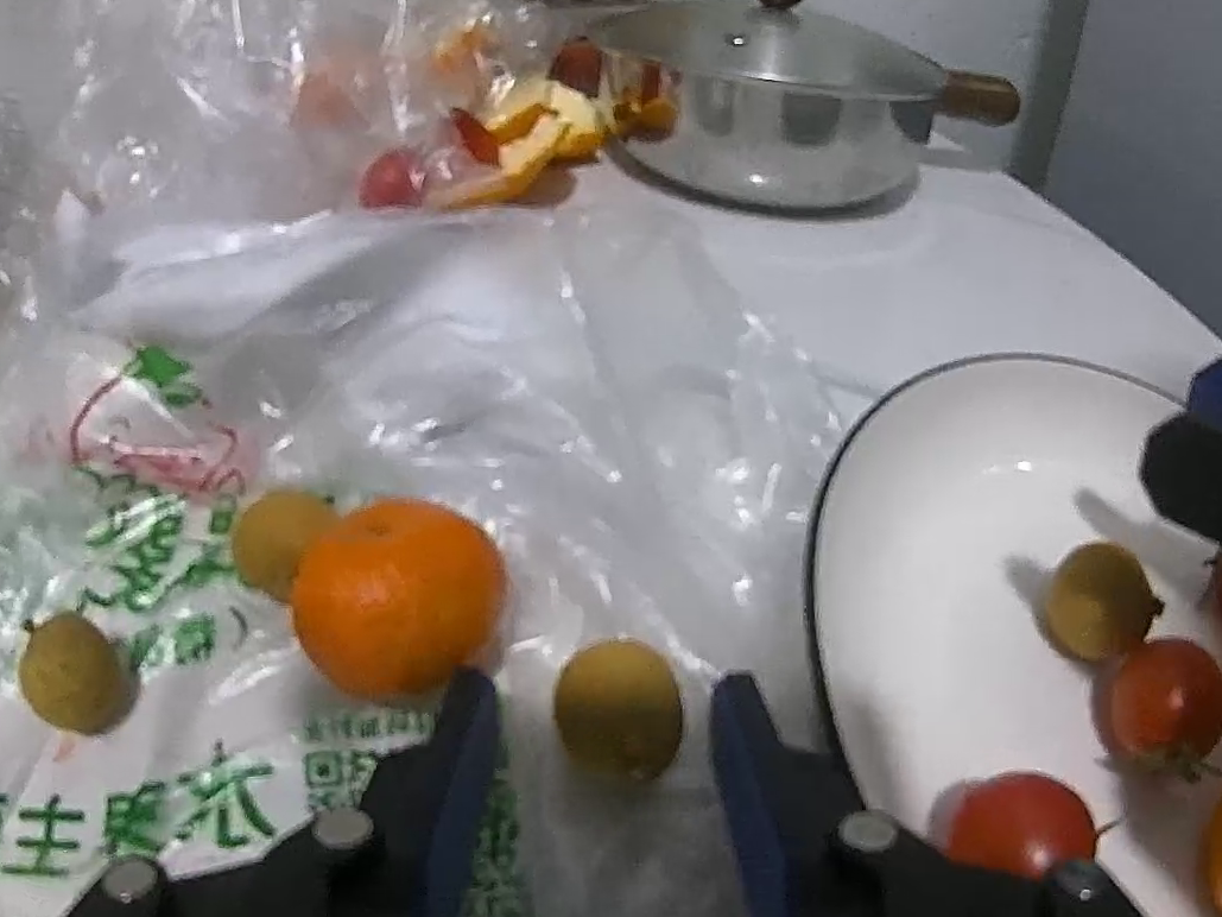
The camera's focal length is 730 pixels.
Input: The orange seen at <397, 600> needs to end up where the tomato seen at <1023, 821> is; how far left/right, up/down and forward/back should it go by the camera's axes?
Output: 100 millimetres to the right, 34 millimetres down and 25 millimetres back
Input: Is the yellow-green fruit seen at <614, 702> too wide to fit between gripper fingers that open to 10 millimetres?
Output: Yes
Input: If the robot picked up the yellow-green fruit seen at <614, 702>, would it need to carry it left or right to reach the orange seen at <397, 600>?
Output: Left
